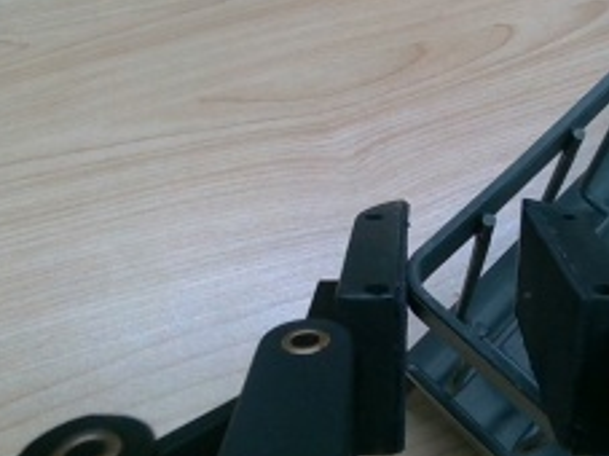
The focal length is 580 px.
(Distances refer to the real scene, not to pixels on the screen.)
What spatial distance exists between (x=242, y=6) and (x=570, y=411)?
0.25 metres

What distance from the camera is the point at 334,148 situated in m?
0.23

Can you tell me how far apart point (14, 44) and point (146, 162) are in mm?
94

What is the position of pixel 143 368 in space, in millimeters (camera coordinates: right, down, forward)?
(-52, 46, 205)

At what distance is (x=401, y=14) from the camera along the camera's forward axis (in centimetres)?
26.4

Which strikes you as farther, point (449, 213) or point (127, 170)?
point (127, 170)

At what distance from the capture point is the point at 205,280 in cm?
21.7

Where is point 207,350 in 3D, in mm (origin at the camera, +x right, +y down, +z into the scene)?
(-31, 41, 205)

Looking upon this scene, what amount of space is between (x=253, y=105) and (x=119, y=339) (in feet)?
0.34

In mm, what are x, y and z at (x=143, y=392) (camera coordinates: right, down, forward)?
(-51, 54, 202)

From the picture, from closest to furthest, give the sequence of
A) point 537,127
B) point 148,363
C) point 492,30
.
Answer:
point 148,363
point 537,127
point 492,30

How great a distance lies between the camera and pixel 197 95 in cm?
25.6

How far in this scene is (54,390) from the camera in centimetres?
20.6

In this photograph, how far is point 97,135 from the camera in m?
0.25

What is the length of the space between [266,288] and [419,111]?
96 mm

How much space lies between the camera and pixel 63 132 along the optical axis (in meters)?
0.26

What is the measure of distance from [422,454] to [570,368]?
0.12m

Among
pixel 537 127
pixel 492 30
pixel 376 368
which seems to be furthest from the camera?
pixel 492 30

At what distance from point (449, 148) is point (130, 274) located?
12.9 centimetres

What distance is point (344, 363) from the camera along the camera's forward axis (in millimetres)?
67

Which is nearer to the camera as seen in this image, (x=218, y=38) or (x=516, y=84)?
(x=516, y=84)

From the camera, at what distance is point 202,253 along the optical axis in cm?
22.2

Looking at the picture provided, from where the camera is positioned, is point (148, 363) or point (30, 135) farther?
point (30, 135)
